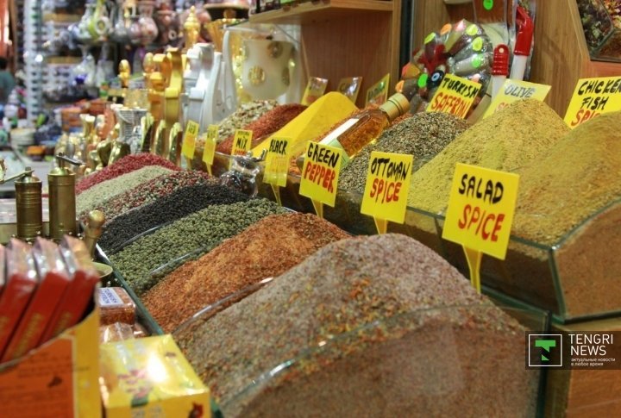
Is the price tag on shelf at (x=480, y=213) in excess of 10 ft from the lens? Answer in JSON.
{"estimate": false}
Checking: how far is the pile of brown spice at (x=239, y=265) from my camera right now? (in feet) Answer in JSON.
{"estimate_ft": 5}
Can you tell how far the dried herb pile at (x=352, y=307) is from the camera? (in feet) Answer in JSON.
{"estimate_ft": 4}
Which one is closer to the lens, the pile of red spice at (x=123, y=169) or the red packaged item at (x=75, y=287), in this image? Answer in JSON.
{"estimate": "red packaged item"}
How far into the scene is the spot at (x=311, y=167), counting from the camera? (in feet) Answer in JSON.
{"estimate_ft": 6}
